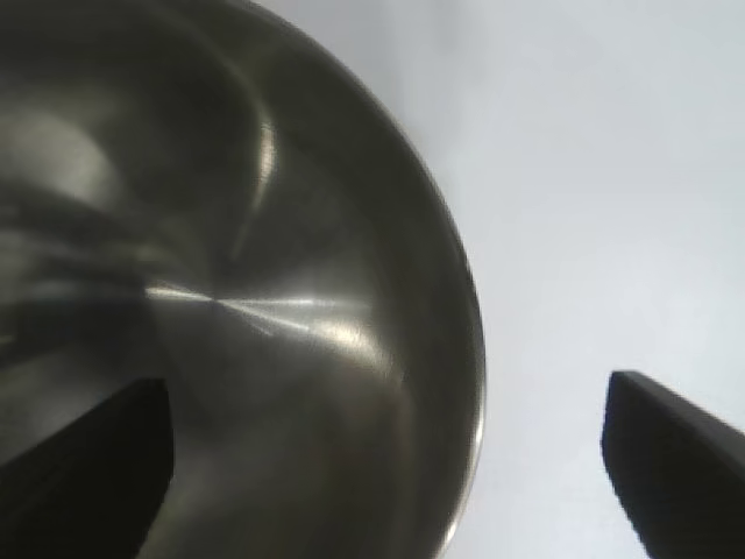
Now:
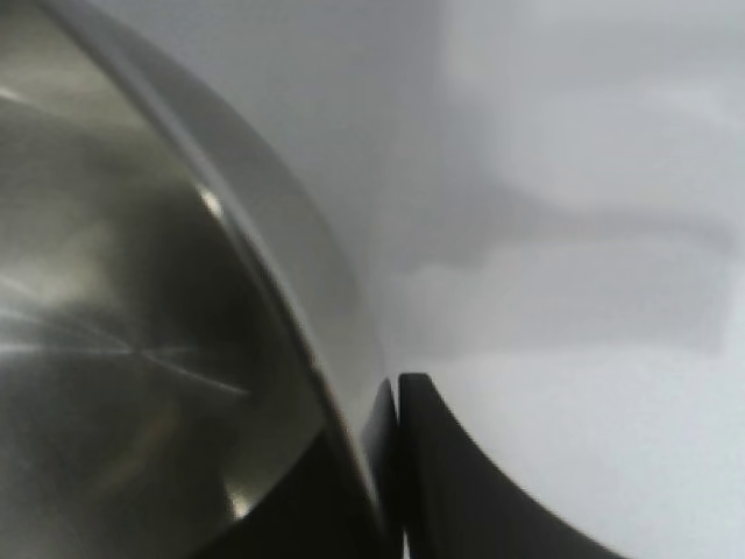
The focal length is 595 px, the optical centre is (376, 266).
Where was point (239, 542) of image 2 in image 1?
on the gripper
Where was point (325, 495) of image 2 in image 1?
on the gripper
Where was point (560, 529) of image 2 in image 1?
on the gripper
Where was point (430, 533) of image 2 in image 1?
on the gripper
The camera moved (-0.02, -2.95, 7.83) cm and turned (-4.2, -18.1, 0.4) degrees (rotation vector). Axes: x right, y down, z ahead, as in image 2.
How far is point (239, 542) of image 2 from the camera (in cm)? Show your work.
Match in image 1: it moves with the camera, so can't triangulate
Depth ≈ 6.6 cm
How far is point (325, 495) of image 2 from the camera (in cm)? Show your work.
Match in image 1: it moves with the camera, so can't triangulate
Depth ≈ 7.7 cm
